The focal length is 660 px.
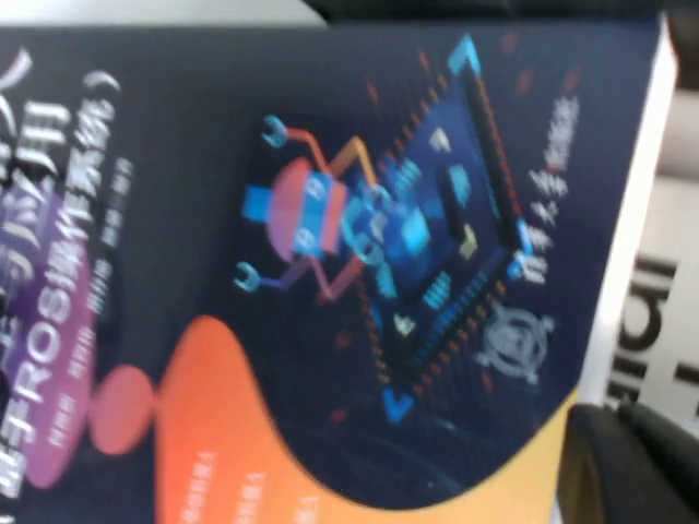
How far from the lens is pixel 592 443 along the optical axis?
0.328 feet

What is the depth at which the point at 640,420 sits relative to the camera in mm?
107

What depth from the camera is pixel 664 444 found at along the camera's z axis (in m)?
0.098

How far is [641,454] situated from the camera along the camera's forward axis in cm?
9.5

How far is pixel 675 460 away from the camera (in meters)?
0.094

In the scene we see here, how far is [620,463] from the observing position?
92mm

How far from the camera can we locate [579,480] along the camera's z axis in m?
0.105

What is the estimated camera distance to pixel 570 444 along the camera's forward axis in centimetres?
11.3

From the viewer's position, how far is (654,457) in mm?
95
